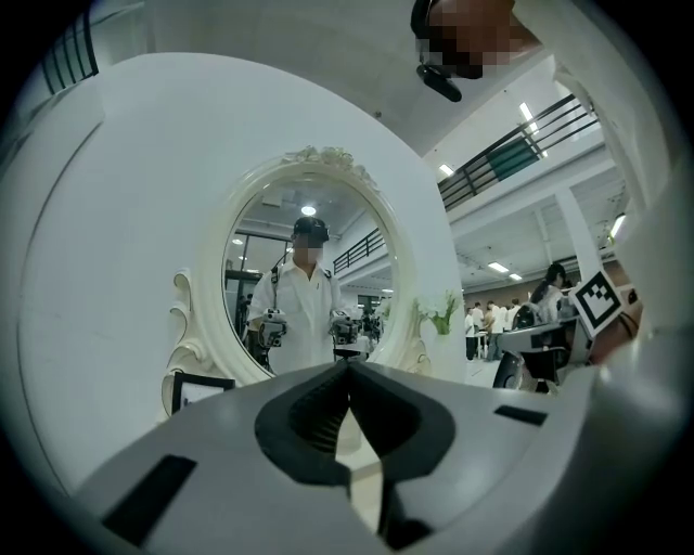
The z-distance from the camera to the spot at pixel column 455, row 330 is 582 millimetres.
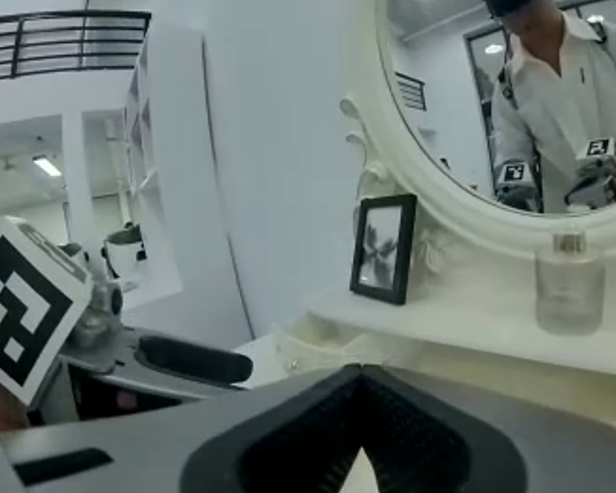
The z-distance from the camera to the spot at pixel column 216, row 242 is 1280 millimetres.
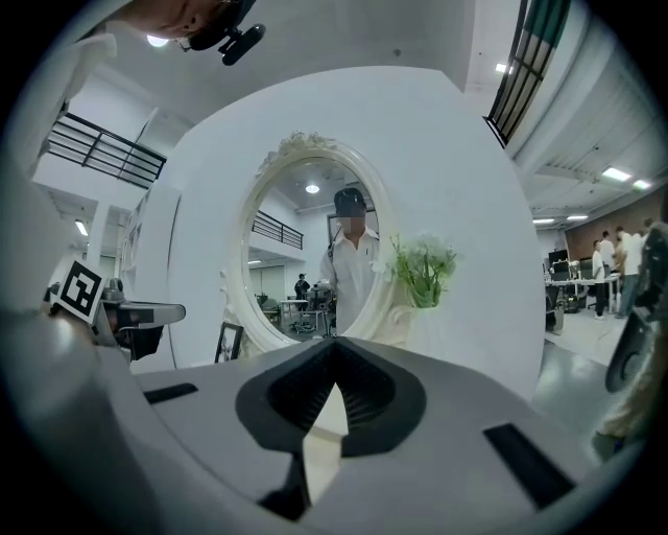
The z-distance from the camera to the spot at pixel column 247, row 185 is 501 millimetres.
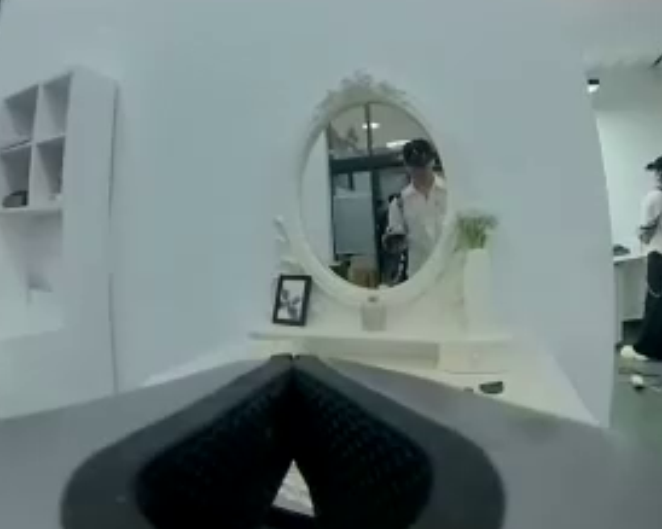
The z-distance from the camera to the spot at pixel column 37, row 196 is 1374 millimetres.
